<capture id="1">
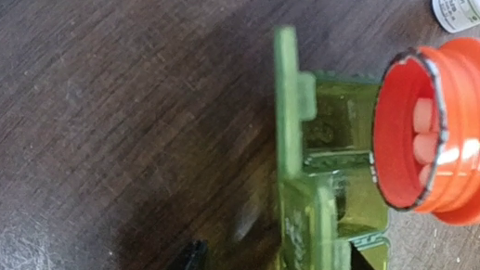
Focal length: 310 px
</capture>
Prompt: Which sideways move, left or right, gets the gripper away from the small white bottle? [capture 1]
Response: left

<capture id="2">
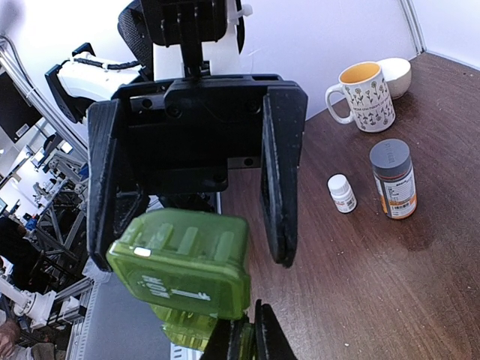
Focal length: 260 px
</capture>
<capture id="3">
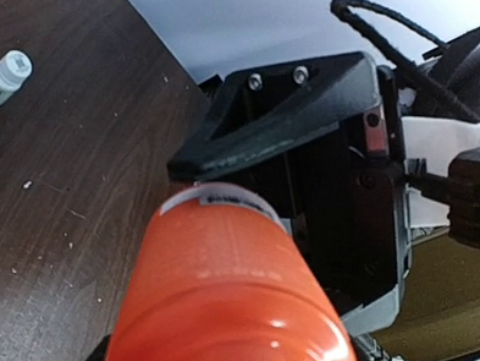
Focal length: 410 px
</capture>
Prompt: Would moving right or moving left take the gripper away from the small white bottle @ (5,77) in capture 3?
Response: right

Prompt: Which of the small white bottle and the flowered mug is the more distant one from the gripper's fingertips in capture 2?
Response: the flowered mug

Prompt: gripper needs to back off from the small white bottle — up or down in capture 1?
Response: down

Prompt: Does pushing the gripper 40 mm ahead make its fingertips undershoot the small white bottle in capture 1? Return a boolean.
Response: true

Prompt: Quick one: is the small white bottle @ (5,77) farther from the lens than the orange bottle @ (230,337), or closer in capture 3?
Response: farther

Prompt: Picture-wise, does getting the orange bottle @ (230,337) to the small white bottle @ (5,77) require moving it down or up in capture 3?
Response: up

